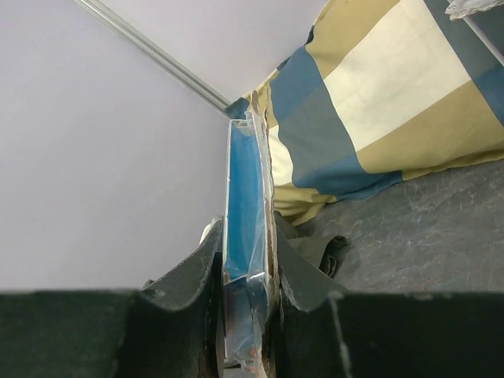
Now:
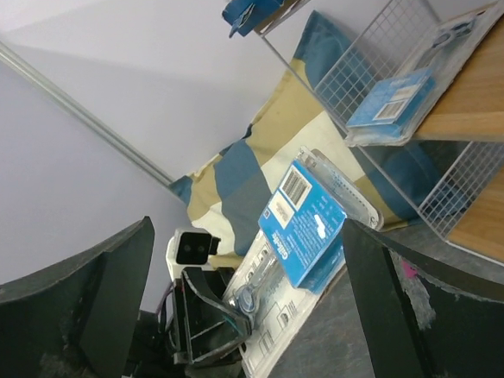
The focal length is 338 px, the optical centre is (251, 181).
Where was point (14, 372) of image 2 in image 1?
on the gripper
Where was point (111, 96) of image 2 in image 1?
[155, 7]
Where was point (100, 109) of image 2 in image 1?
[146, 25]
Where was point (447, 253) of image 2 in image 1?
out of view
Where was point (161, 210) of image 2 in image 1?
[216, 139]
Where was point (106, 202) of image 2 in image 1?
[159, 129]
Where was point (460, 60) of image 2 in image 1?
out of view
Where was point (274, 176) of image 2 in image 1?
[340, 90]
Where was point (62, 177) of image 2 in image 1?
[113, 103]
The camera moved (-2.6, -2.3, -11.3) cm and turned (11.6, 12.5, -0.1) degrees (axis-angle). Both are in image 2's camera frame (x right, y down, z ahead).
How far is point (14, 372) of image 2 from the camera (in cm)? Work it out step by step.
Match in image 1: it moves with the camera, so can't triangulate
Depth: about 6.4 cm
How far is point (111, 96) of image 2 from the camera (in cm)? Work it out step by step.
Match in image 1: (155, 7)
Lens distortion: small
Without the rotation = (155, 7) rotated by (-11.6, -12.5, 0.1) degrees = (81, 75)
Parallax in x = 81 - 111 = -30 px
Pixels from centre = 81 - 251 = -170 px
Depth = (focal length * move right - pixels from centre * move ahead) / parallax = (338 * (-2.6) - (-170) * (-11.3)) / (-30) = (-878.8 - 1921) / (-30) = -2799.8 / (-30) = 93.3 cm
